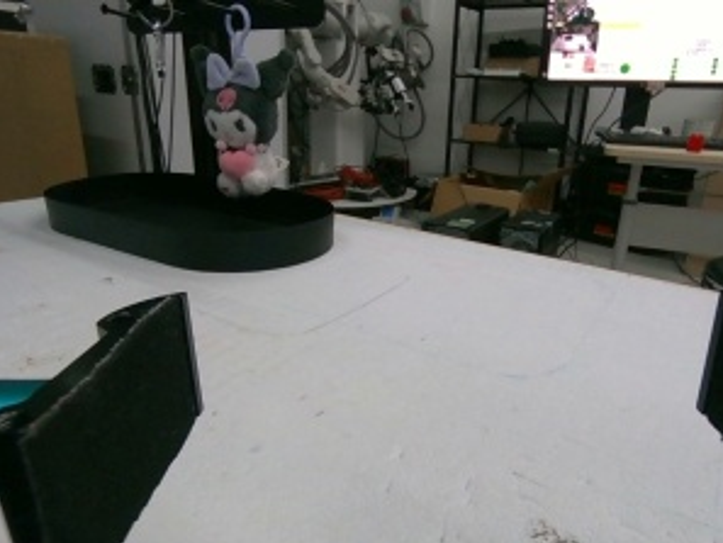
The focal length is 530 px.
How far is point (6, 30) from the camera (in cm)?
160.7
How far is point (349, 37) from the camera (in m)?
2.659
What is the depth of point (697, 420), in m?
0.228
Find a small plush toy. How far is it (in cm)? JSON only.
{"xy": [242, 88], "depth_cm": 44.3}
